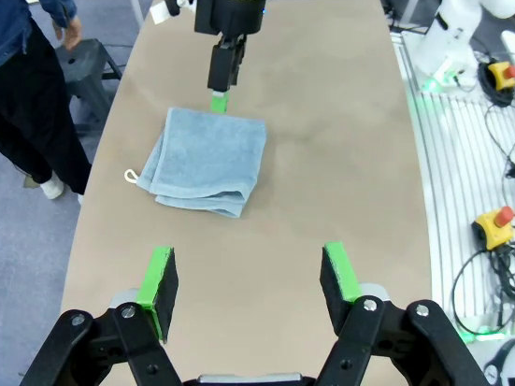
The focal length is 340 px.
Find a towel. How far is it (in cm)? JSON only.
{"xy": [204, 162], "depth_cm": 57.6}
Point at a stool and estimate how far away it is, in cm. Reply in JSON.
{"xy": [91, 64], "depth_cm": 131.9}
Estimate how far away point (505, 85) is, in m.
0.80
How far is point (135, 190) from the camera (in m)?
0.56
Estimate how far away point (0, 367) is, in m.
1.10
